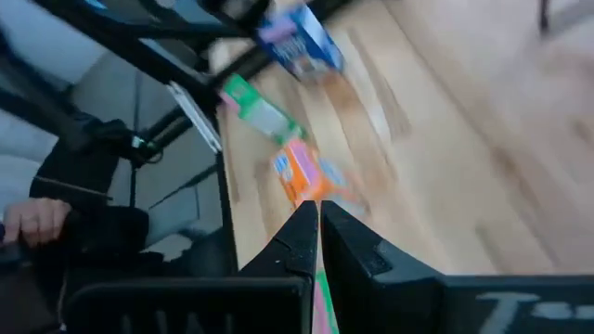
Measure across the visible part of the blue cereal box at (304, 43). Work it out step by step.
Actual span ≈ 8.0 cm
Opposite edges: (280, 62), (324, 29)
Span in the image = √((324 − 280)² + (62 − 29)²) = 55 px
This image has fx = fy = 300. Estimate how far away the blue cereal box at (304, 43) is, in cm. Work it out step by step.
Distance = focal length × actual span ÷ span in the image = 300 × 8.0 ÷ 55 = 43.6 cm
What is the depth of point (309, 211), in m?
0.095
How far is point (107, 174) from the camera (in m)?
3.055
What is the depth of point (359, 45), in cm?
48.2
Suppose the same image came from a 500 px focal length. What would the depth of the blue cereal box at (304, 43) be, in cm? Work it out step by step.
Distance = focal length × actual span ÷ span in the image = 500 × 8.0 ÷ 55 = 72.7 cm
